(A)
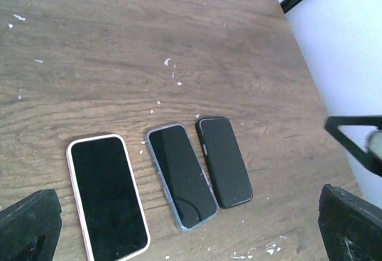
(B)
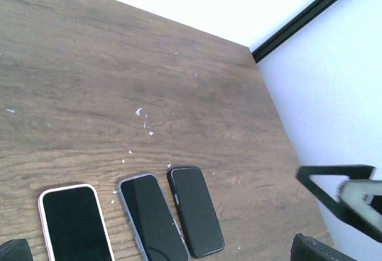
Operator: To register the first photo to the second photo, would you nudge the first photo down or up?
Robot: Down
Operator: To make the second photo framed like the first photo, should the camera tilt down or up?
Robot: Down
